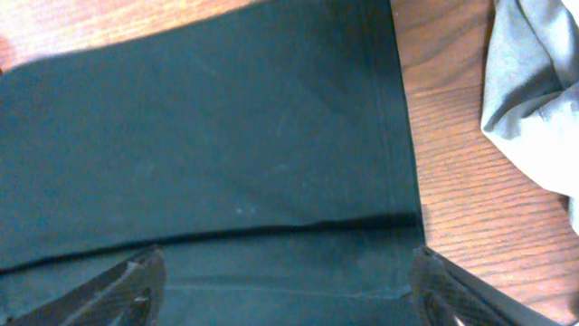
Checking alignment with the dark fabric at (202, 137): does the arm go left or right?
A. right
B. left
B
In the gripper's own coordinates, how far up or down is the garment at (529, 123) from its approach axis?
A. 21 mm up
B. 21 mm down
A
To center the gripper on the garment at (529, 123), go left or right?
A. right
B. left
A
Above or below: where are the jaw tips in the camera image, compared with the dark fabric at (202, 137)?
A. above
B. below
B
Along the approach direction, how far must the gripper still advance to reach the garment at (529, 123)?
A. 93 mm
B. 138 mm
A
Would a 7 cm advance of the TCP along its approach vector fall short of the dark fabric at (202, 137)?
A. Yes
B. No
A
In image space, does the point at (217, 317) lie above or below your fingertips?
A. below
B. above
A
